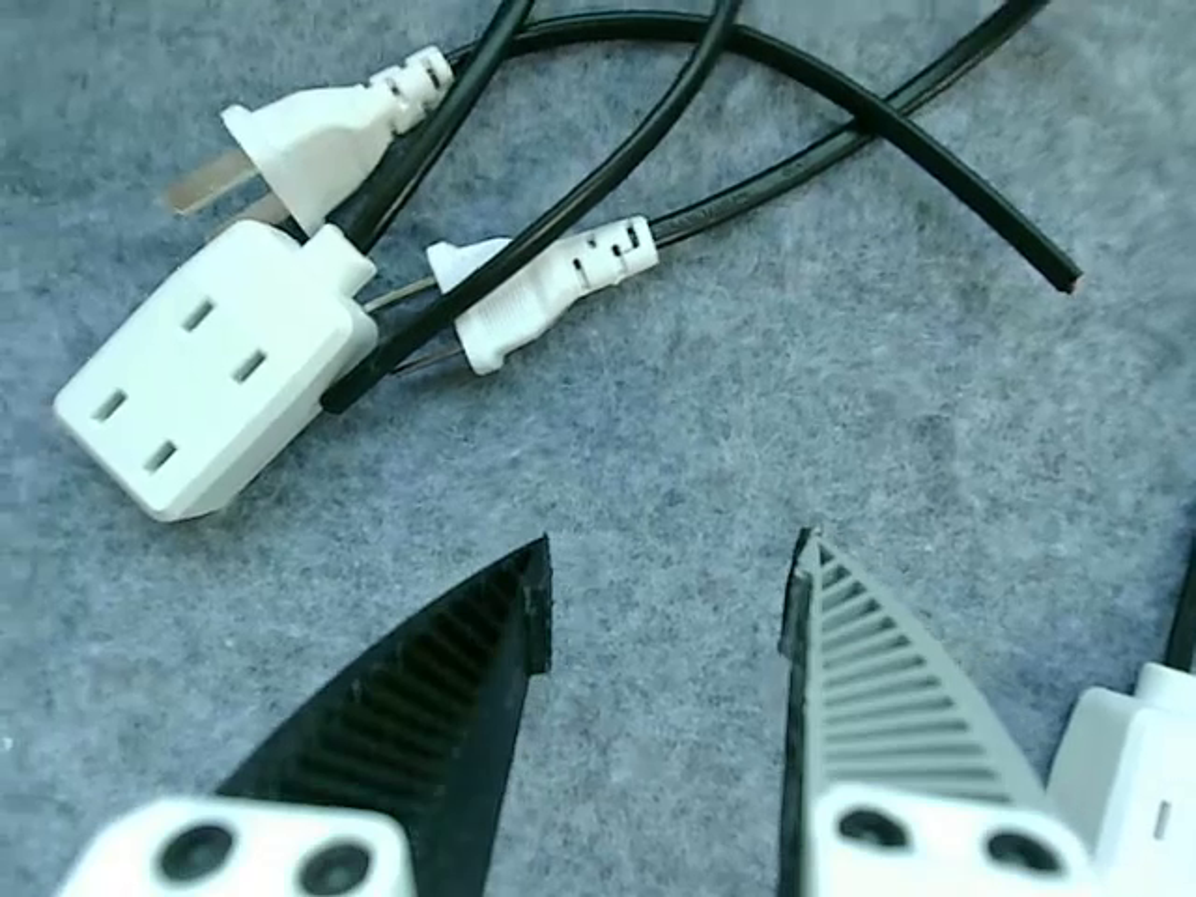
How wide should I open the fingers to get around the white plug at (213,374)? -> 3.4 centimeters
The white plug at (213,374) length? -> 5.8 centimeters
